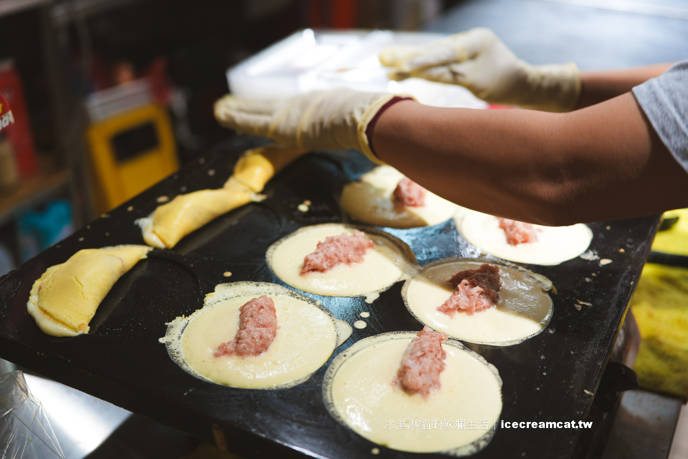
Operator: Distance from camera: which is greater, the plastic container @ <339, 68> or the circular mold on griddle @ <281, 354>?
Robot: The plastic container.
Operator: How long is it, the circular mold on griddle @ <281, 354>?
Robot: 12.4 cm.
